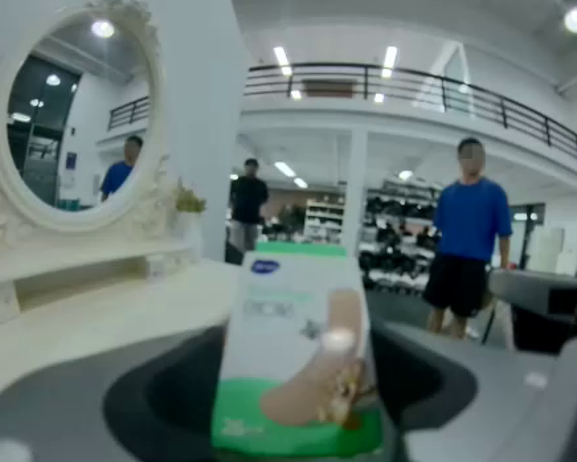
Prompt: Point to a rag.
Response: The camera can't see the rag from here.

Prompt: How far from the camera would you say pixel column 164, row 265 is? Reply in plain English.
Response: As far as I can tell, pixel column 164, row 265 is 0.55 m from the camera.

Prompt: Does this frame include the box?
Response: yep

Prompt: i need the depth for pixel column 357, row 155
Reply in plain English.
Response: The distance from the camera to pixel column 357, row 155 comes out to 2.60 m.

